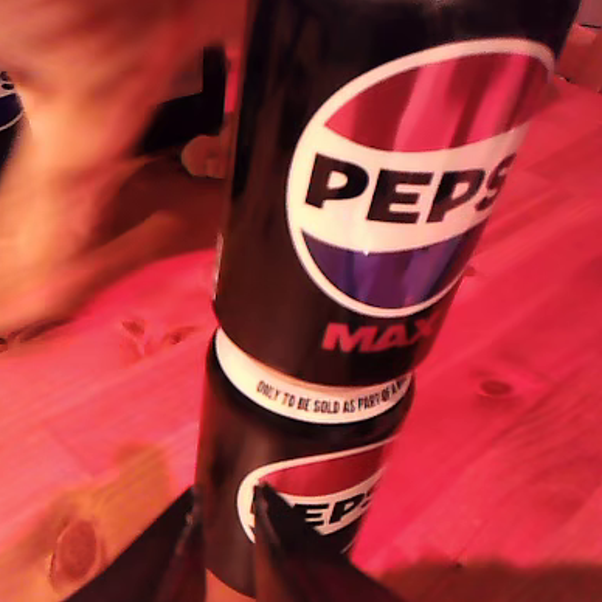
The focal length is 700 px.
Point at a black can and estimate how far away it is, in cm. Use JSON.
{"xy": [396, 87], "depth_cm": 12.1}
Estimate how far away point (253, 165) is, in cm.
14.8
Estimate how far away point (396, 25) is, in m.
0.115
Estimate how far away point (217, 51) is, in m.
0.503
